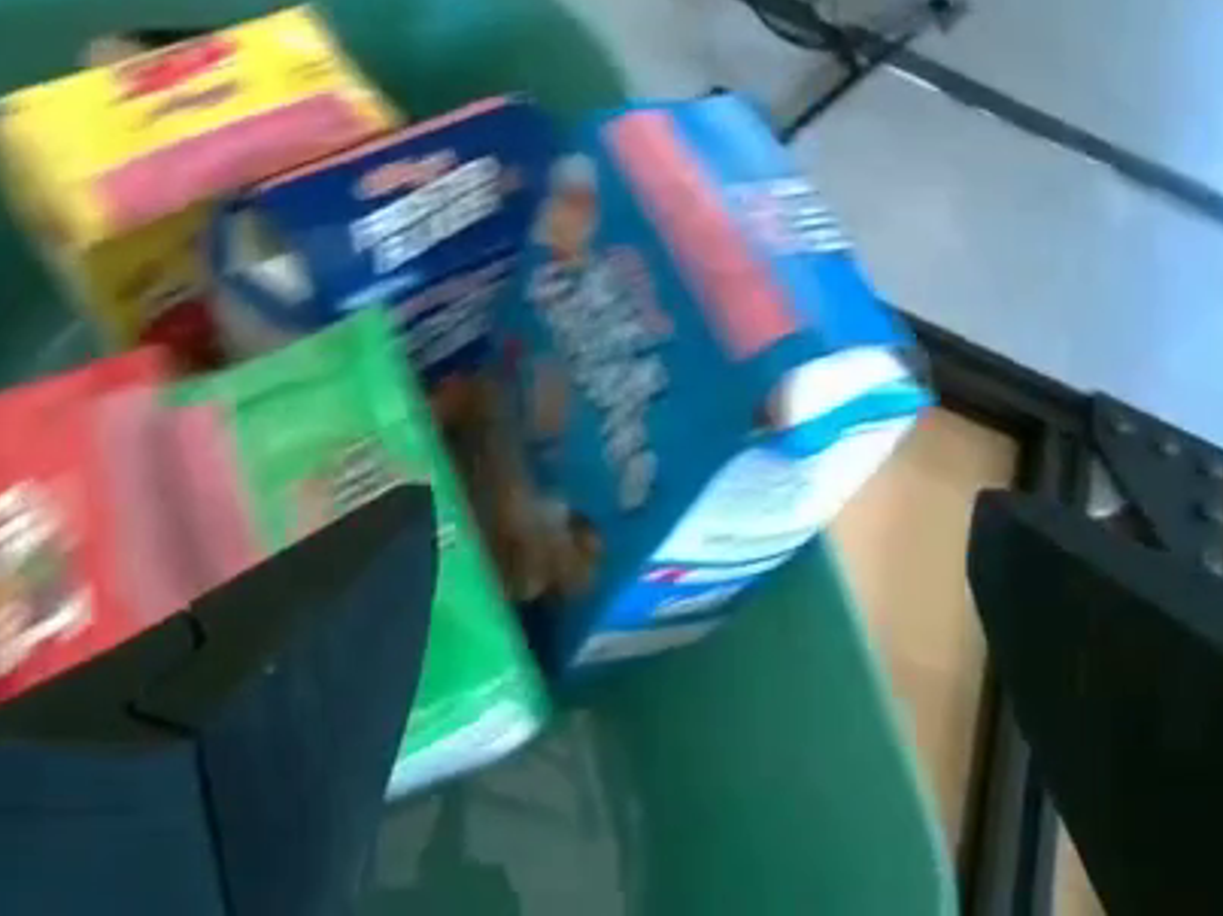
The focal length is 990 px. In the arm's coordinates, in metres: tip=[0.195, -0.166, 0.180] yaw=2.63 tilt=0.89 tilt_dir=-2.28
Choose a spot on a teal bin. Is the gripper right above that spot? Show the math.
Teal bin: pixel (717, 796)
Spot straight below the gripper: (490, 757)
Error right in the picture ≈ 0.051 m
Error up in the picture ≈ -0.013 m
Picture right, in the arm's axes = (cos(yaw), sin(yaw)) = (cos(2.63), sin(2.63)) = (-0.872, 0.490)
Picture up, in the arm's axes = (-sin(yaw), cos(yaw)) = (-0.490, -0.872)
Move = error right * picture right + error up * picture up = 0.051 * (-0.872, 0.490) + (-0.013) * (-0.490, -0.872) = (-0.038, 0.036) m
Goal = tip + move = (0.195, -0.166) + (-0.038, 0.036) = (0.157, -0.130) m
Length of the move = sqrt((-0.038)^2 + 0.036^2) = 0.052 m
Lined up (within 0.02 m)? 0.052 >= 0.02, so no
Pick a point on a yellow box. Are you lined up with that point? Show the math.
Yellow box: pixel (128, 141)
Spot straight below the gripper: (490, 757)
Error right in the picture ≈ -0.095 m
Error up in the picture ≈ 0.095 m
Picture right, in the arm's axes = (cos(yaw), sin(yaw)) = (cos(2.63), sin(2.63)) = (-0.872, 0.490)
Picture up, in the arm's axes = (-sin(yaw), cos(yaw)) = (-0.490, -0.872)
Move = error right * picture right + error up * picture up = -0.095 * (-0.872, 0.490) + 0.095 * (-0.490, -0.872) = (0.036, -0.129) m
Goal = tip + move = (0.195, -0.166) + (0.036, -0.129) = (0.231, -0.295) m
Length of the move = sqrt(0.036^2 + (-0.129)^2) = 0.134 m
Lined up (within 0.02 m)? 0.134 >= 0.02, so no
